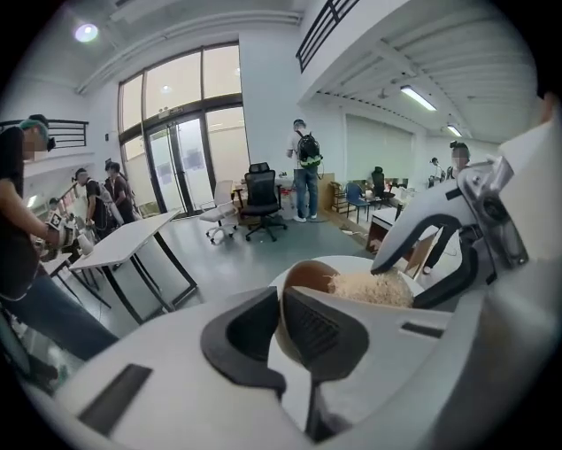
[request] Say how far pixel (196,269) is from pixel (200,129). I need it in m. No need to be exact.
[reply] From pixel (196,269) to pixel (200,129) it is 2.9 metres.
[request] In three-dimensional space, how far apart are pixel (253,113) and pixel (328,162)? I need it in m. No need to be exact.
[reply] The estimated distance from pixel (328,162) to pixel (253,113) is 2.1 metres.
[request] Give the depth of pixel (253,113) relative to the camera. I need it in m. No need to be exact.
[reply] Measured from the camera, pixel (253,113) is 2.3 metres away.
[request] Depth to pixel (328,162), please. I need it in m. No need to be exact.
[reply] The photo places pixel (328,162) at a depth of 3.0 metres.
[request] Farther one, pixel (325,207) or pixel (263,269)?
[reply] In terms of distance to the camera, between pixel (325,207) and pixel (263,269) the larger belongs to pixel (325,207).
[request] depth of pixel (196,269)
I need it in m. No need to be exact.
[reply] From the lens, pixel (196,269) is about 1.4 metres away.
